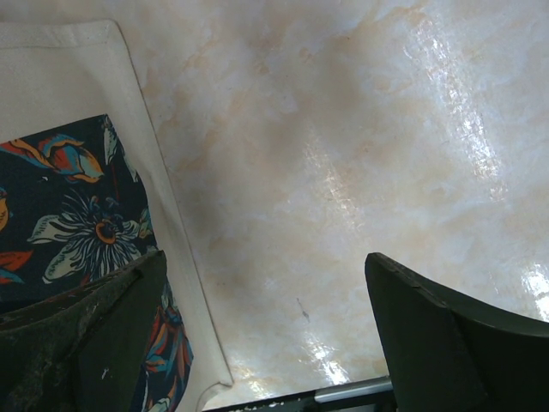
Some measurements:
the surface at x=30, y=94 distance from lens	7 inches
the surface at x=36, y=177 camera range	7 inches
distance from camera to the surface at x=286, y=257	11 inches
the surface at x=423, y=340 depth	4 inches
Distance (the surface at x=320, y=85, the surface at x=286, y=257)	5 inches
